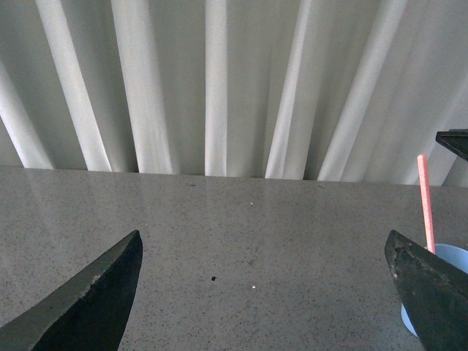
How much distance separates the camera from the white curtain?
529 mm
